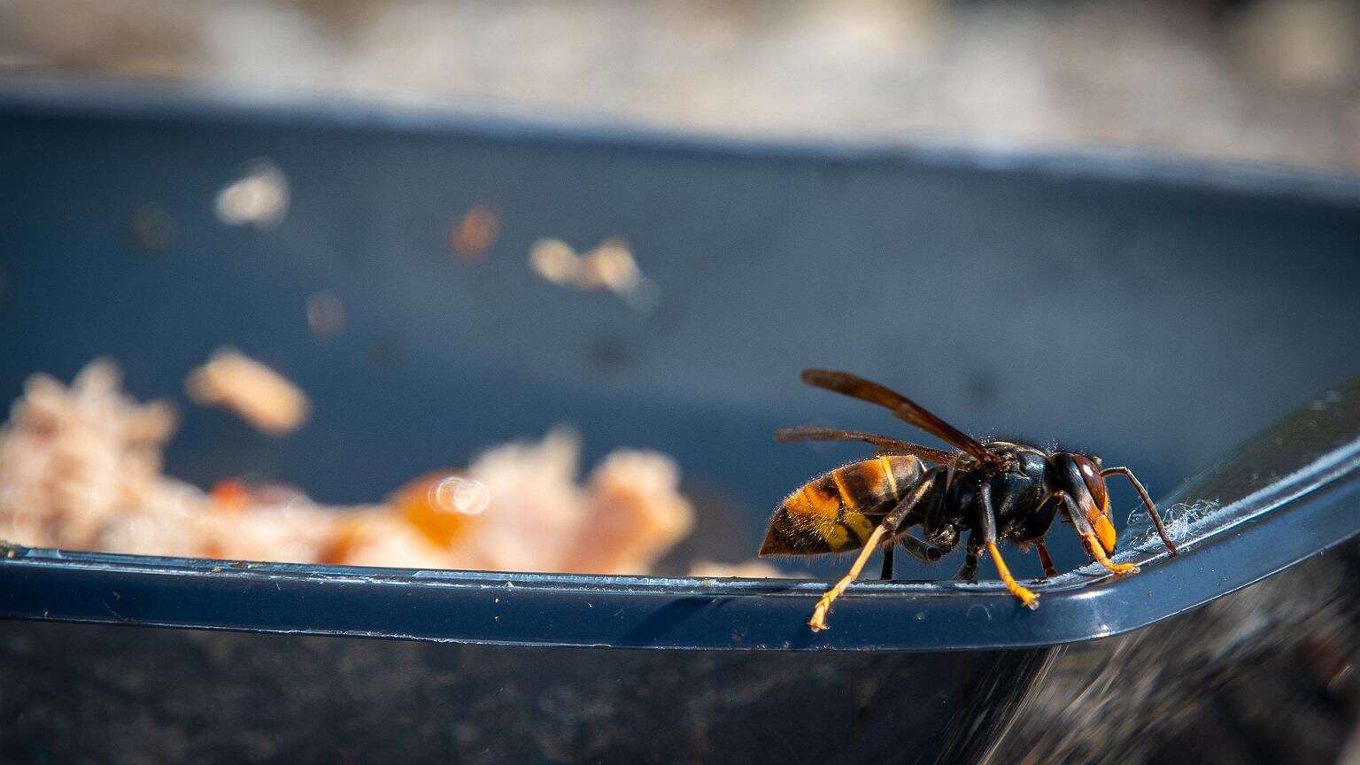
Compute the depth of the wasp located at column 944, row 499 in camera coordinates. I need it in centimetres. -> 10.9cm
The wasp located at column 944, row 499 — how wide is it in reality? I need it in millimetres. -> 8mm
